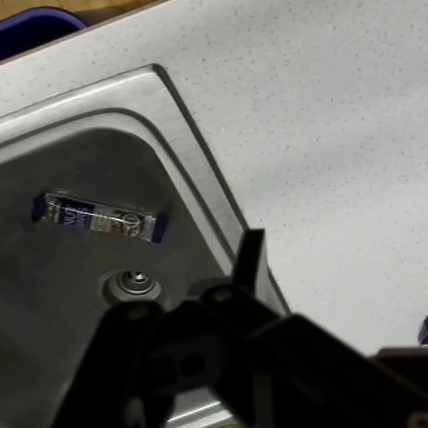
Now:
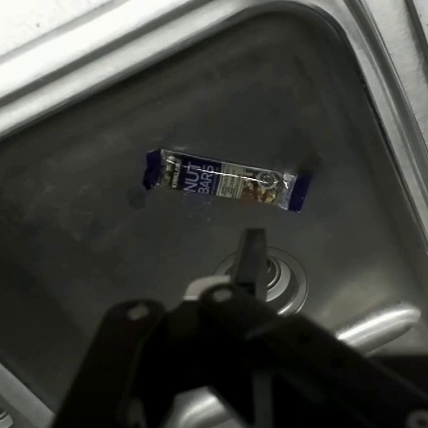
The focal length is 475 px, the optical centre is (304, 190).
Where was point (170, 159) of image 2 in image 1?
[52, 202]
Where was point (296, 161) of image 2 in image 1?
[158, 206]
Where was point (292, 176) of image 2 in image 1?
[152, 218]
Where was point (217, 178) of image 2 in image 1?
[90, 217]
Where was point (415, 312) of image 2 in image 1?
hidden
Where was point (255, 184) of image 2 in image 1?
[121, 223]
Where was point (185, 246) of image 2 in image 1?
[69, 261]
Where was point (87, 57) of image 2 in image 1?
out of view
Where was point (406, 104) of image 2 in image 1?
[202, 198]
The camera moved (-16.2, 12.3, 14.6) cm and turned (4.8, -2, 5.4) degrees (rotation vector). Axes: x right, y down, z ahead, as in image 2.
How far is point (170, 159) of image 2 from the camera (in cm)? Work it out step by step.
Same point in image 1: (52, 202)
Lens distortion: small
Corrected for the turn = (52, 202) rotated by (-4.8, 2, -5.4) degrees = (75, 264)
Disparity in y = 264 - 159 = 105 px
Pixels from centre = 264 - 190 = 74 px
Depth = (focal length · move down - pixels from centre · move ahead) / disparity = (475 · 12.3 - 74 · 14.6) / 105 = (5842.5 - 1080.4) / 105 = 4762.1 / 105 = 45.4 cm
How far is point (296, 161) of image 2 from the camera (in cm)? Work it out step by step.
Same point in image 1: (158, 206)
Lens distortion: small
Corrected for the turn = (158, 206) rotated by (-4.8, 2, -5.4) degrees = (179, 259)
Disparity in x = 179 - 296 = -117 px
Pixels from centre = 179 - 304 = -125 px
Depth = (focal length · move right - pixels from centre · move ahead) / disparity = (475 · (-16.2) - (-125) · 14.6) / (-117) = (-7695 - (-1825)) / (-117) = -5870 / (-117) = 50.2 cm
